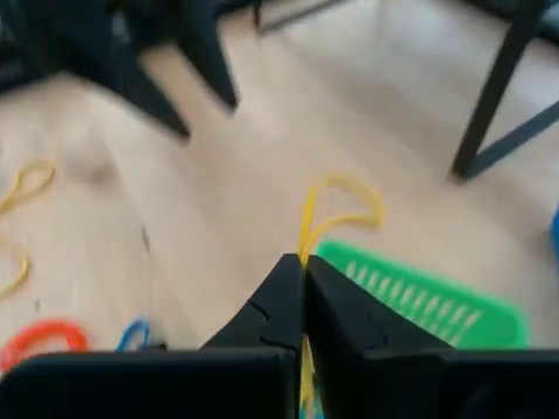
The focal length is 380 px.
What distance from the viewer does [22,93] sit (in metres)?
0.434

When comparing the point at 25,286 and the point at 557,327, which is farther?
the point at 25,286

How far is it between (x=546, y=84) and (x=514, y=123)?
0.256ft

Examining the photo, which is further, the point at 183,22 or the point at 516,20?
the point at 516,20

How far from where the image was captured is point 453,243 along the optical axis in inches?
11.41

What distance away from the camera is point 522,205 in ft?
1.009

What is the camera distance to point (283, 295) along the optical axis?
3.05 inches

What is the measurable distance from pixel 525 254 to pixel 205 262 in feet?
0.782

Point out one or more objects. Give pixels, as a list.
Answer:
- thin yellow band (339,219)

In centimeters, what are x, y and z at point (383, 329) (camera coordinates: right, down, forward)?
(1.8, 2.1, 6.5)

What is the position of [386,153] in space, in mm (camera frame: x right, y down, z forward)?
(97, -52, 348)

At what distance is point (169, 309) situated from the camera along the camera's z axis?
0.267 m

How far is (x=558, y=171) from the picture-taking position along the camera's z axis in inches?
12.89

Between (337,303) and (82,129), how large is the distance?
1.299ft

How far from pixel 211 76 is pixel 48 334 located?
20.9cm

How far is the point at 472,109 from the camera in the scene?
1.241ft

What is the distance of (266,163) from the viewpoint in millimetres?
347

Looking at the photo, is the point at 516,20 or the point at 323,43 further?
the point at 323,43
